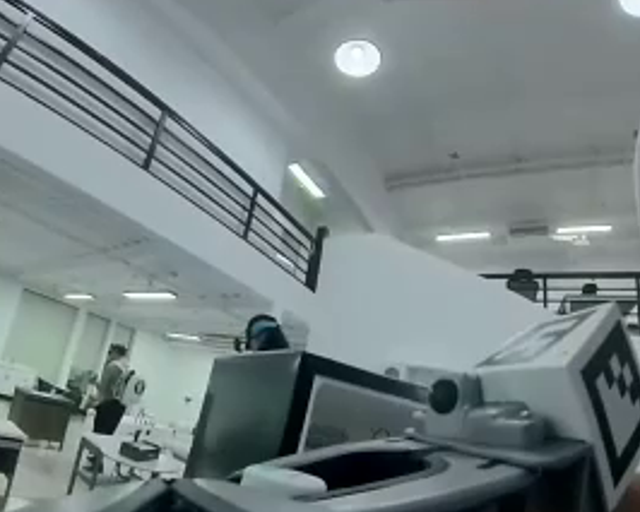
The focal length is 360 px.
Q: please estimate depth for the spot at (20, 80)
Options: 7 feet | 3 feet | 14 feet
A: 7 feet
Q: How far does the camera sit from the spot at (412, 308)?
Options: 29 feet | 15 feet | 8 feet
A: 15 feet
Q: Which sits in front relative to the camera, the spot at (362, 241) or the spot at (198, 147)?
Options: the spot at (362, 241) | the spot at (198, 147)
A: the spot at (198, 147)
Q: Does the spot at (277, 13) sit beyond the 33 feet mark from the camera?
Options: No | Yes
A: No
Q: What's the as-the-crow-flies distance from the spot at (54, 56) to the spot at (205, 236)?
Options: 7 feet | 13 feet
A: 7 feet
Q: Of the spot at (54, 56) and the spot at (205, 236), is the latter farther from the camera?
Options: No | Yes
A: Yes
Q: Estimate the distance that separates the spot at (277, 13) and the spot at (412, 308).
Options: 14 feet | 24 feet
A: 14 feet
